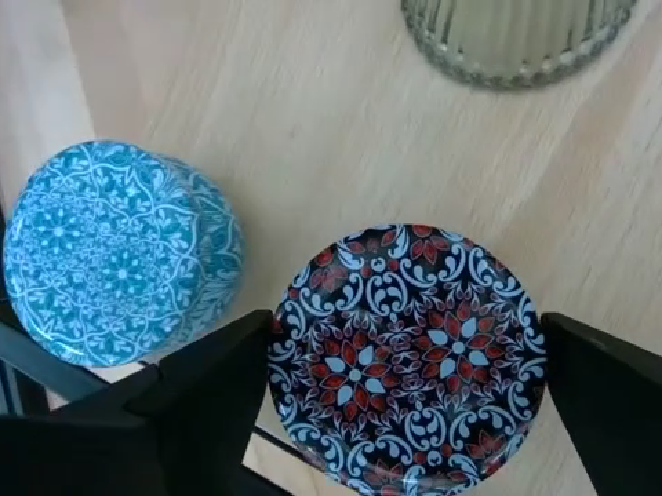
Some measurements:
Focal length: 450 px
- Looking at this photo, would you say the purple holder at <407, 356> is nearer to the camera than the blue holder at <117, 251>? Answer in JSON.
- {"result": true}
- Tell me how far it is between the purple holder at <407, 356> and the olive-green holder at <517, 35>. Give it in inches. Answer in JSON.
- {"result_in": 4.0}
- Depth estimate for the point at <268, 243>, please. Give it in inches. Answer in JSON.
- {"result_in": 6.0}
